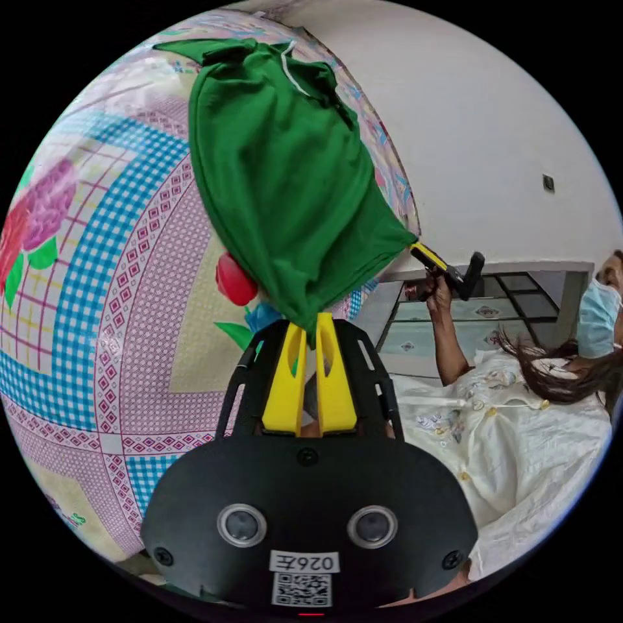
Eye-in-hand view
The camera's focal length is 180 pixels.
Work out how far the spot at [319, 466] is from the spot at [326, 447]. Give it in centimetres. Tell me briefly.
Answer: The distance of the spot at [319, 466] from the spot at [326, 447] is about 0.7 cm.
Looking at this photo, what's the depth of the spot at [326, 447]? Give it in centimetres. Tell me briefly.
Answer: Seen from the camera, the spot at [326, 447] lies at a depth of 4.9 cm.
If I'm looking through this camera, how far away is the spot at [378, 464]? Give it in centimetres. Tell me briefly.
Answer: In this image, the depth of the spot at [378, 464] is roughly 4.3 cm.
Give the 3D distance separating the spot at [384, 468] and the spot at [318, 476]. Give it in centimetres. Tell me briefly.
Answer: A string stretched from the spot at [384, 468] to the spot at [318, 476] would measure 2.0 cm.
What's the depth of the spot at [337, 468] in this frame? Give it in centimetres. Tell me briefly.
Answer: The range from the camera to the spot at [337, 468] is 4.2 cm.
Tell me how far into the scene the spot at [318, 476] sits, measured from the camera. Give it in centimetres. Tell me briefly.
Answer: The spot at [318, 476] has a depth from the camera of 4.1 cm.
